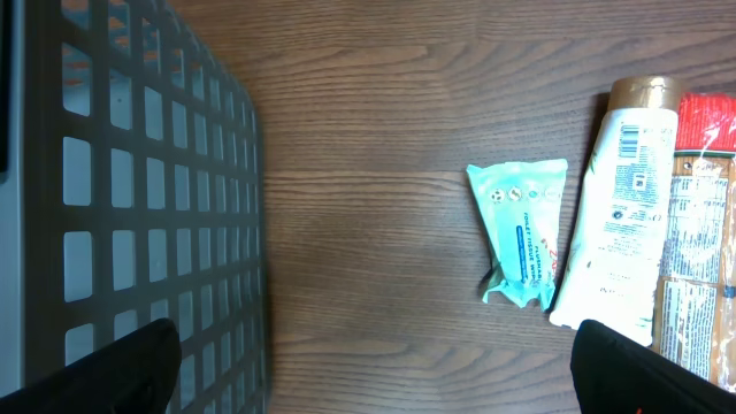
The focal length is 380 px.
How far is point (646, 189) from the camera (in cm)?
28.8
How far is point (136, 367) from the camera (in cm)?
7.4
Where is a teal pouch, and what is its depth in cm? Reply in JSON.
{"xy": [518, 188], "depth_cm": 31.8}
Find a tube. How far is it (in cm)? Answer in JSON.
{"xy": [612, 271], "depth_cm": 30.1}
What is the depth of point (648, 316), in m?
0.296
